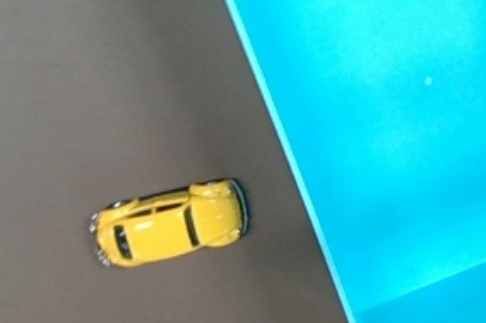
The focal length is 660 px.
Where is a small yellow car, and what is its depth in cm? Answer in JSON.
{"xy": [177, 223], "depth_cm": 46.7}
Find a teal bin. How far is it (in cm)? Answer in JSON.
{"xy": [466, 19], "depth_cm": 46.6}
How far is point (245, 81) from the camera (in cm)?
47.2
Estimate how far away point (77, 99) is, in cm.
46.8
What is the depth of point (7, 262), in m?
0.50
